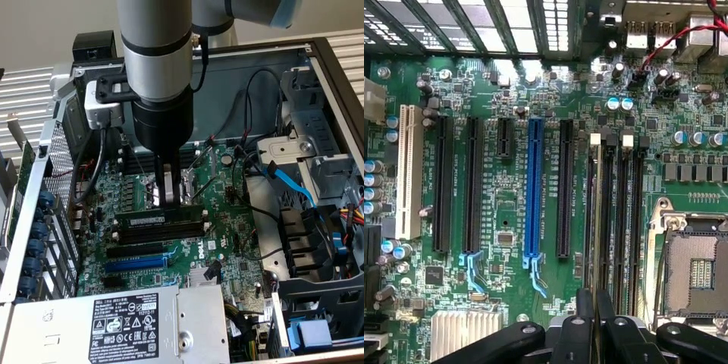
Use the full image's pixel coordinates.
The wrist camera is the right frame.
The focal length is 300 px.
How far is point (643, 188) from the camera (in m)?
0.204
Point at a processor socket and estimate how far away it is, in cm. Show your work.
Position in the image: (703, 274)
Endpoints: (699, 315), (702, 234)
Span in the image = √((702 − 699)² + (315 − 234)²) = 81 px
True span ≈ 5.5 cm
Distance = focal length × true span ÷ span in the image = 300 × 5.5 ÷ 81 = 20.4 cm
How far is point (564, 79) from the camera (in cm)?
20.5
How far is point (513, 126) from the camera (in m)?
0.204
